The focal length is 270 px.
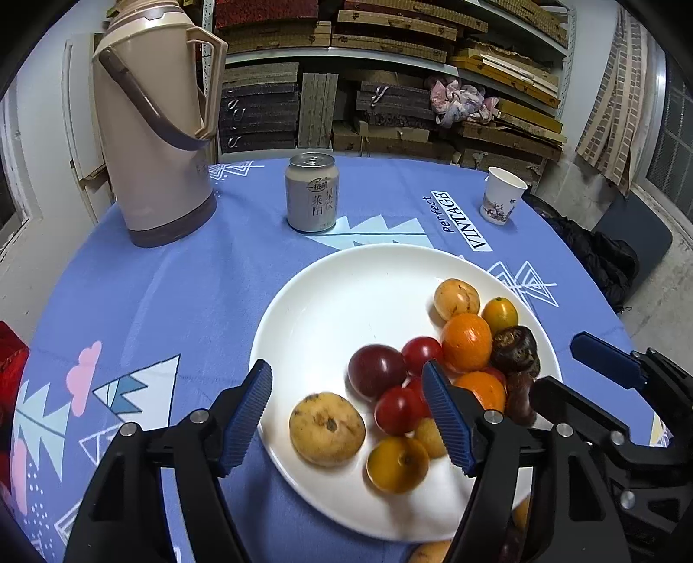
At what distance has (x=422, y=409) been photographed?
6.02 inches

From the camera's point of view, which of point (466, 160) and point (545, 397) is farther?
point (466, 160)

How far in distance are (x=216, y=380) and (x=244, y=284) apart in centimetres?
10.7

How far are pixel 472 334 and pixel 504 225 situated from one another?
320mm

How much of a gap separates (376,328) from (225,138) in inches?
50.94

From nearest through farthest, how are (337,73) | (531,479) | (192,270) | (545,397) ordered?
(545,397), (531,479), (192,270), (337,73)

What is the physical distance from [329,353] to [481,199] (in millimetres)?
432

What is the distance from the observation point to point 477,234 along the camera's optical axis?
362 millimetres

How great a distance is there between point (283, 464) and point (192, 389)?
109 mm

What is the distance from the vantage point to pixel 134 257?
0.925ft

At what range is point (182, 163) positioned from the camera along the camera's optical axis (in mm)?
257

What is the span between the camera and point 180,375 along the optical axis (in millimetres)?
188

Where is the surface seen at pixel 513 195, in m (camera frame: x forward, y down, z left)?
(0.346, -0.159, -0.266)

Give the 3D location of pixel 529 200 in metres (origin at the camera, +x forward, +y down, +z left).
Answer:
(1.251, -0.564, -1.091)

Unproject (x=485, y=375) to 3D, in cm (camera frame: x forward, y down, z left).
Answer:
(15.3, 5.3, -9.1)

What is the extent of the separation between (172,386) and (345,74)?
4.402 feet

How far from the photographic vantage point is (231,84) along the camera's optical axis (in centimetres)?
84.5

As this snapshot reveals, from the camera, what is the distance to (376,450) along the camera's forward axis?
13.4cm

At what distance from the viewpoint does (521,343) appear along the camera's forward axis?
17.5 cm

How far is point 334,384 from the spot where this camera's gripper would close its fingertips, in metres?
0.073

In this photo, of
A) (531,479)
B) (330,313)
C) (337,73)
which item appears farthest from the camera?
(337,73)

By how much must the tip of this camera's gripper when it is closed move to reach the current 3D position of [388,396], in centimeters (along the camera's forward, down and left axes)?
(1.8, 2.6, -2.4)

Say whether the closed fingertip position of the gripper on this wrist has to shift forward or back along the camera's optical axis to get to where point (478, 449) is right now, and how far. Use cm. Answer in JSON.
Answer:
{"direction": "back", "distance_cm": 6.7}

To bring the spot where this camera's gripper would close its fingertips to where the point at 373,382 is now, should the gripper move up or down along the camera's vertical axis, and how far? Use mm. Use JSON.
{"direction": "down", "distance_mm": 22}

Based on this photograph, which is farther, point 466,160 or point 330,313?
point 466,160

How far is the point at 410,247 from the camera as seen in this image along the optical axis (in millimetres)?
265
